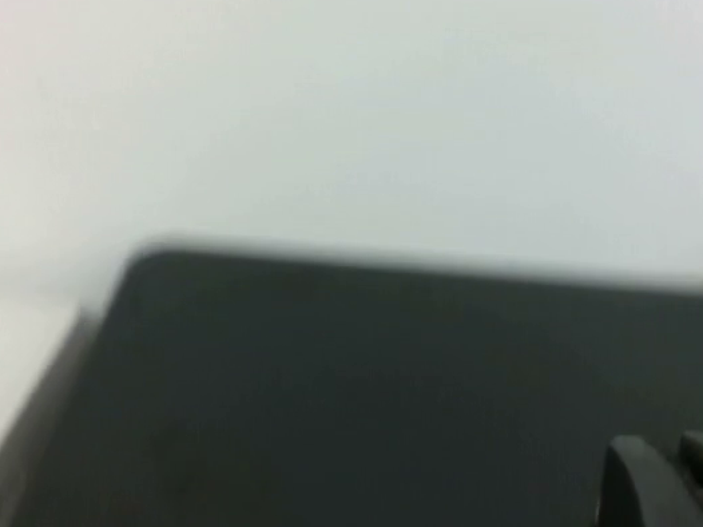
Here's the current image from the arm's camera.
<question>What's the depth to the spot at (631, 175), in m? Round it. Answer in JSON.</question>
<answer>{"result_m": 0.58}</answer>
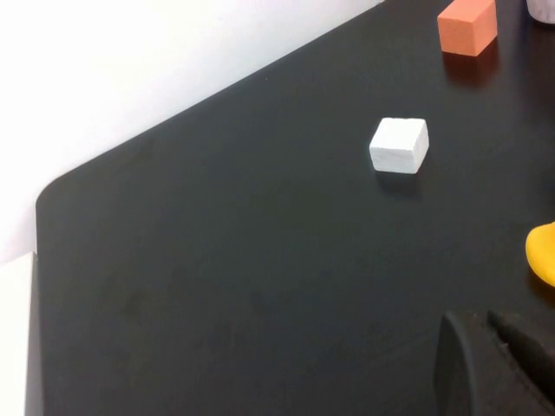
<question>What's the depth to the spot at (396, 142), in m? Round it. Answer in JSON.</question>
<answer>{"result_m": 0.40}</answer>
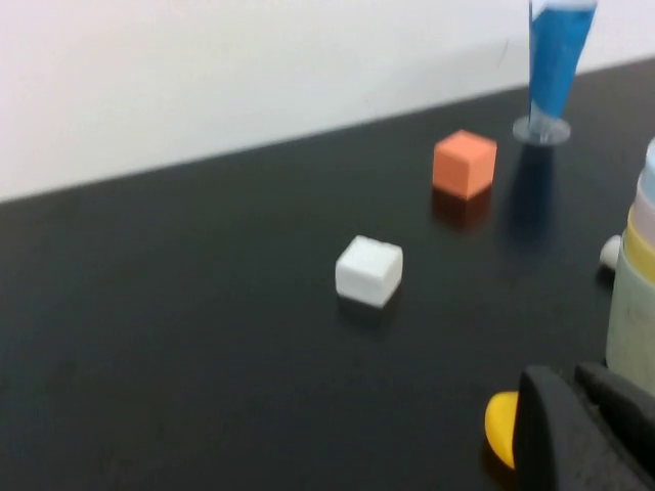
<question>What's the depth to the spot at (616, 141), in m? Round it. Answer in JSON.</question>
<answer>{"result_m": 0.58}</answer>
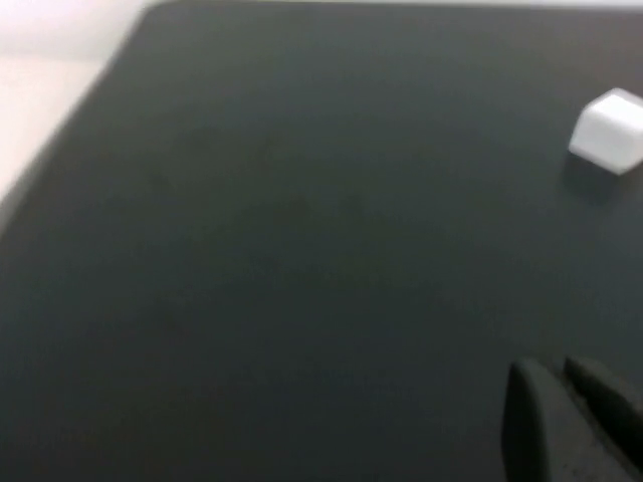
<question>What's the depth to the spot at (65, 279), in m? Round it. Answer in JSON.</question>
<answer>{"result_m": 0.26}</answer>
